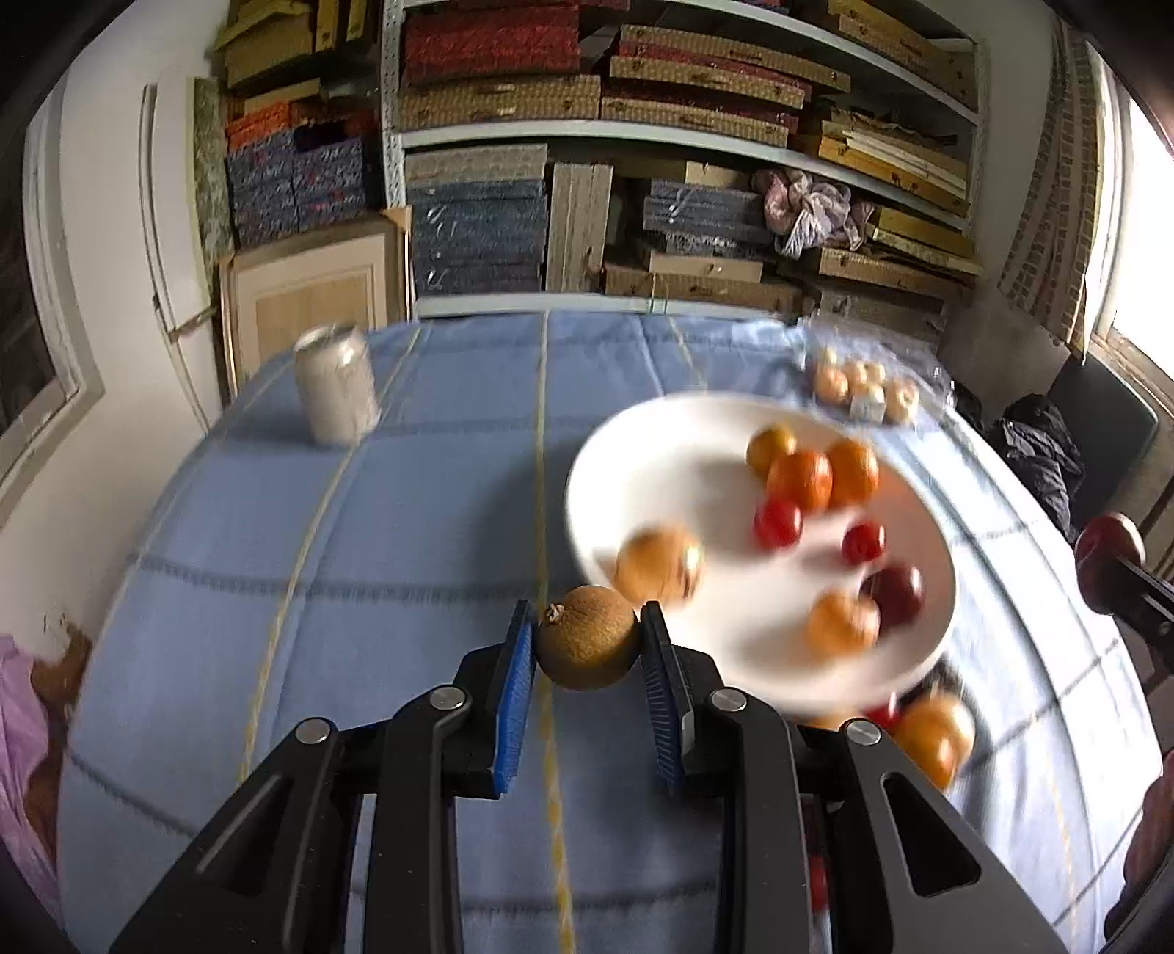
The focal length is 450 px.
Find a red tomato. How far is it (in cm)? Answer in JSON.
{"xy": [776, 521], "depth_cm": 25.0}
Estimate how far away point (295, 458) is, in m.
0.319
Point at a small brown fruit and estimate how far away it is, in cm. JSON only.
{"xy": [588, 634], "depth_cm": 10.7}
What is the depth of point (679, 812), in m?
0.160
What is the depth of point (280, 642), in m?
0.204
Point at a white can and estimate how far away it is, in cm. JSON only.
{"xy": [332, 359], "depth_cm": 29.0}
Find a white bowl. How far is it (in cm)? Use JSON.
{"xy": [670, 459], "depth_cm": 31.8}
